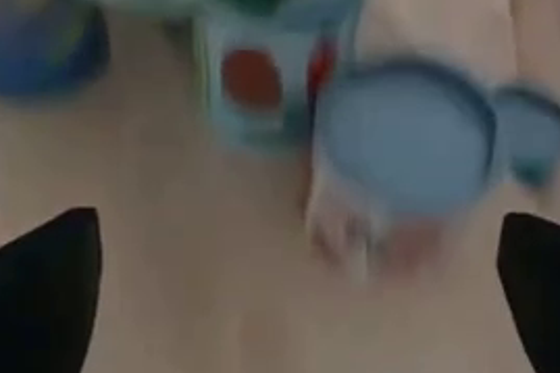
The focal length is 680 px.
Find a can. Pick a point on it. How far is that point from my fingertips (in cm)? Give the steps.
Where the fingertips would meet: pixel (317, 250), depth ≈ 11.0 cm
Can: pixel (413, 155), depth ≈ 22.4 cm
Ahead = object depth − fingertip depth = 22.4 − 11.0 = 11.4 cm
Right of the fingertips ≈ 4.3 cm
Down from the fingertips ≈ -1.1 cm
Straight-line distance = √(ahead² + right² + down²) = √(11.4² + 4.3² + (-1.1)²) = 12.2 cm
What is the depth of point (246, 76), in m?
0.240
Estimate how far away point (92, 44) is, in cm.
28.4
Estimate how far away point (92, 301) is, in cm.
10.1
